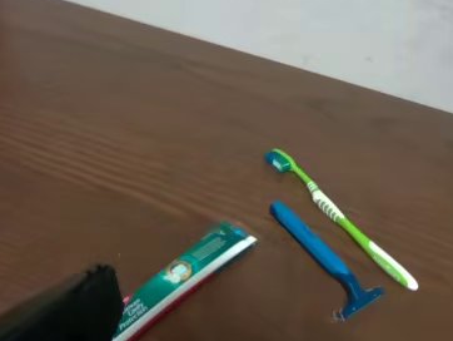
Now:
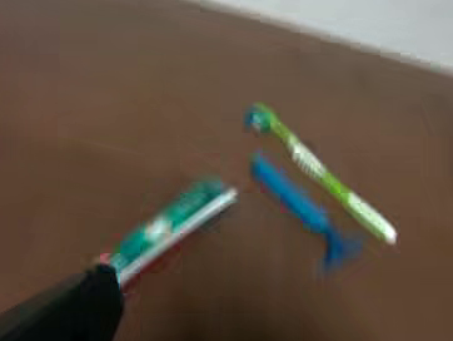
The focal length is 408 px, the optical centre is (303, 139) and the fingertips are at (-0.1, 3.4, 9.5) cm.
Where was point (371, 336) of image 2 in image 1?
out of view
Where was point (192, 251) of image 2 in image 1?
[209, 296]
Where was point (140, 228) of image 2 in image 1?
[160, 272]
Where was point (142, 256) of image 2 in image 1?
[159, 301]
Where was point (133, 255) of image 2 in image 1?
[151, 300]
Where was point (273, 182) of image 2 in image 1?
[293, 226]
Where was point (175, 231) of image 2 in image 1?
[193, 275]
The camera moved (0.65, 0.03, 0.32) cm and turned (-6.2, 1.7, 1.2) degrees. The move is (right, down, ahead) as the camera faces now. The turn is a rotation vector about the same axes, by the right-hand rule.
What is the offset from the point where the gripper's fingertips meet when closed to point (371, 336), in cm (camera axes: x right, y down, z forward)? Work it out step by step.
In image 1: out of view, so can't triangulate
Estimated depth ≈ 25.8 cm
Right of the camera = (x - centre x) * depth / focal length = (371 - 303) * 25.8 / 408 = 4.3 cm
Down from the camera = (y - centre y) * depth / focal length = (336 - 139) * 25.8 / 408 = 12.5 cm
From the fingertips = (right, down, depth) - fingertips = (4.3, 12.5, 25.8) - (-0.1, 3.4, 9.5) = (4.4, 9.1, 16.3) cm
Between the fingers? no
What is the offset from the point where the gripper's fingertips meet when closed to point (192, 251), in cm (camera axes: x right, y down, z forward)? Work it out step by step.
In image 1: (209, 296)
Lens distortion: small, but the shift is too small to rely on once the turn is undone
Estimated depth ≈ 27.3 cm
Right of the camera = (x - centre x) * depth / focal length = (192 - 303) * 27.3 / 408 = -7.4 cm
Down from the camera = (y - centre y) * depth / focal length = (251 - 139) * 27.3 / 408 = 7.5 cm
From the fingertips = (right, down, depth) - fingertips = (-7.4, 7.5, 27.3) - (-0.1, 3.4, 9.5) = (-7.3, 4.1, 17.8) cm
Between the fingers? no
